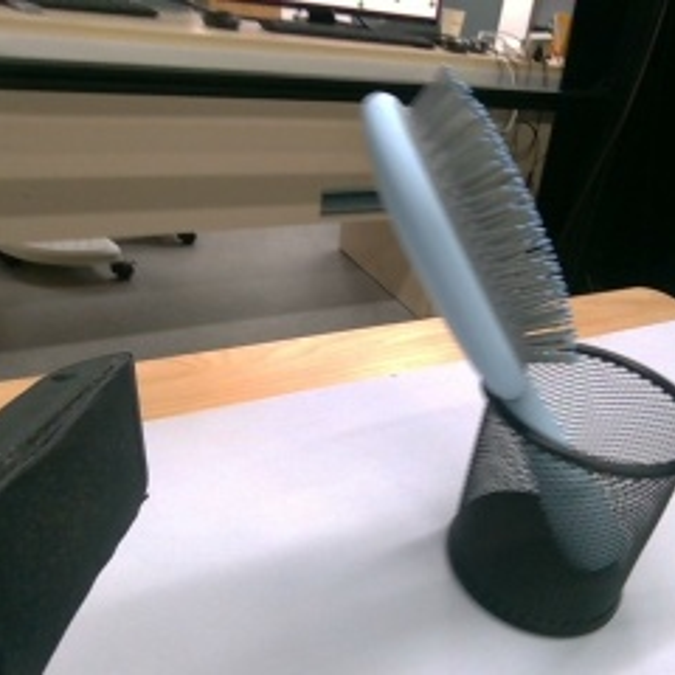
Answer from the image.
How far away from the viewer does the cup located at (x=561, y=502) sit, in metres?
Maybe 0.23m.

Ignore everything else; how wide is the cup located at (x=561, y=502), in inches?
Best guess: 3in.

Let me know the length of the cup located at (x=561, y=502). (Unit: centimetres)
Around 13cm long.

